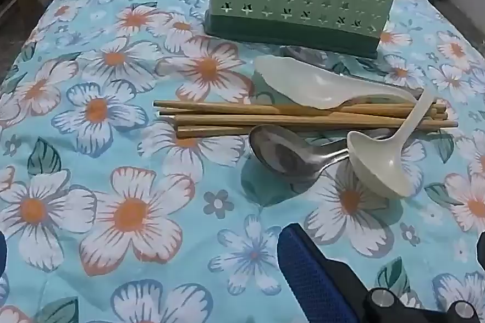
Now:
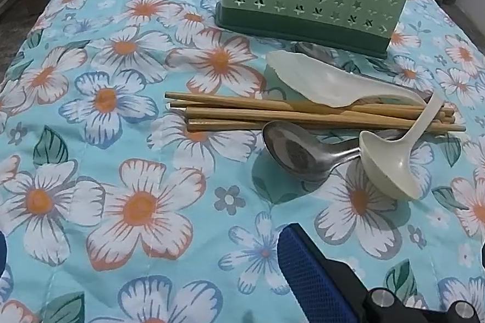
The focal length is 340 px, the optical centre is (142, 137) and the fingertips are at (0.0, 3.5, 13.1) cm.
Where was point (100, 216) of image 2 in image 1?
[92, 223]
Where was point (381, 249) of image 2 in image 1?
[373, 247]
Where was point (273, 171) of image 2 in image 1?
[261, 174]
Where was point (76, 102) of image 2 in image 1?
[68, 113]
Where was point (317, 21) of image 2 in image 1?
[305, 24]
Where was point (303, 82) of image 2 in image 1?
[291, 85]
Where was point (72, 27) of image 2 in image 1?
[64, 39]
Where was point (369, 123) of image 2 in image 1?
[359, 123]
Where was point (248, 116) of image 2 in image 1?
[236, 121]
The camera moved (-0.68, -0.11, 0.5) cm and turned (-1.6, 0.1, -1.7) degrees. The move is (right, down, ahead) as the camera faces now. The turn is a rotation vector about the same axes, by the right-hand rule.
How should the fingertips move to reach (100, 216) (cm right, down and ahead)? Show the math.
Same point in image 1: (92, 223)
Lens distortion: small
With the camera's turn undone = (92, 223) rotated by (1.6, -0.1, 1.7) degrees = (89, 211)
Disparity in x = 89 - 100 = -11 px
Pixels from centre = 89 - 142 = -53 px
Depth = (focal length * move right - pixels from centre * move ahead) / disparity = (340 * (-0.68) - (-53) * 0.5) / (-11) = (-231.2 - (-26.5)) / (-11) = -204.7 / (-11) = 18.6 cm
Right of the camera = (x - centre x) * depth / focal length = (100 - 142) * 18.6 / 340 = -2.3 cm
Down from the camera = (y - centre y) * depth / focal length = (216 - 137) * 18.6 / 340 = 4.3 cm
Offset = (right, down, depth) - fingertips = (-2.3, 4.3, 18.6) - (0.0, 3.5, 13.1) = (-2.3, 0.8, 5.5) cm
Between the fingers? no
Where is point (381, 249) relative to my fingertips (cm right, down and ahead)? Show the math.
Same point in image 1: (373, 247)
Lens distortion: too large to triangulate
Estimated depth ~ 14.7 cm
Right of the camera ~ 13.4 cm
Down from the camera ~ 6.3 cm
Offset = (right, down, depth) - fingertips = (13.4, 6.3, 14.7) - (0.0, 3.5, 13.1) = (13.4, 2.8, 1.6) cm
Between the fingers? no
